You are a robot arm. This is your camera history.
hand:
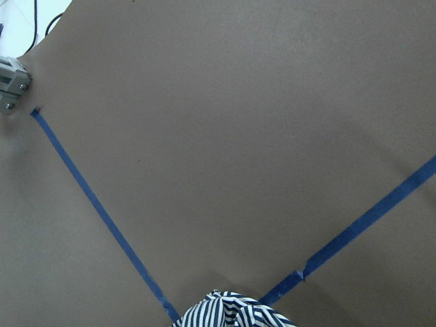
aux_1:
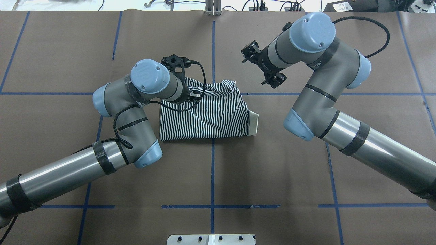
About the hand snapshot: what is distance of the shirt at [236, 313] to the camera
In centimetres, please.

25.1 centimeters from the camera.

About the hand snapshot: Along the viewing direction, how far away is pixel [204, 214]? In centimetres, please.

Estimated at 30.5 centimeters.

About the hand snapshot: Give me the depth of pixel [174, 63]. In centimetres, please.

About 32.5 centimeters.

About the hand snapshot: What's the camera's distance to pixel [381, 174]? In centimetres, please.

It's about 24.8 centimeters away.

